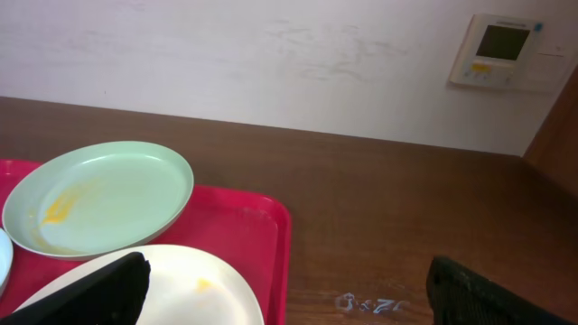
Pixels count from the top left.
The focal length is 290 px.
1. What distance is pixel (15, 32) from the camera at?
Roughly 536 millimetres from the viewpoint.
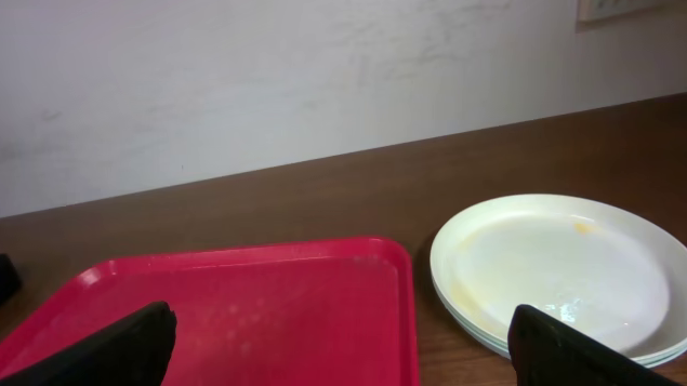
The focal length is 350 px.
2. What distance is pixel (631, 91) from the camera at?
Roughly 580 millimetres from the viewpoint.
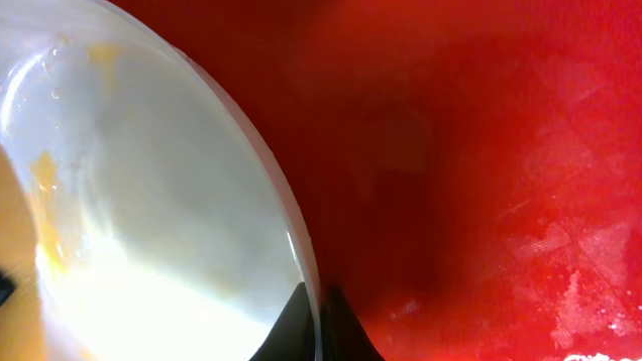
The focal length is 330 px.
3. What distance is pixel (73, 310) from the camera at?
Roughly 152 millimetres from the viewpoint.
